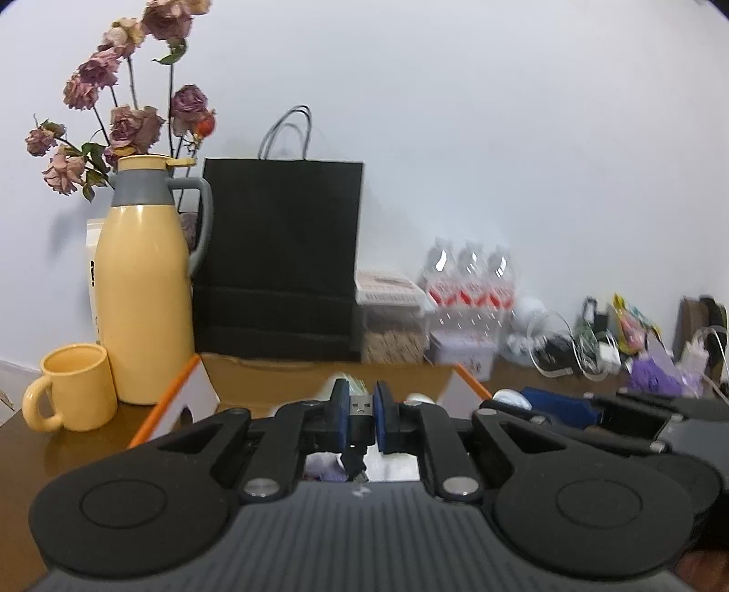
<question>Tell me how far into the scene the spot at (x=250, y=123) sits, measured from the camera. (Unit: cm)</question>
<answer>53.9 cm.</answer>
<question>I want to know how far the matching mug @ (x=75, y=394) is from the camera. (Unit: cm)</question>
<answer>26.9 cm.</answer>
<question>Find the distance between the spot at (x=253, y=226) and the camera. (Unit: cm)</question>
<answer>48.9 cm.</answer>
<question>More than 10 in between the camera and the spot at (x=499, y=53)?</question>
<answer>Yes.</answer>
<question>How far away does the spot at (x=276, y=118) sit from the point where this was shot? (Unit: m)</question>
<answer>0.542 m.</answer>
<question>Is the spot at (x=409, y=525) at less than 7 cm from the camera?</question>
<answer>Yes.</answer>
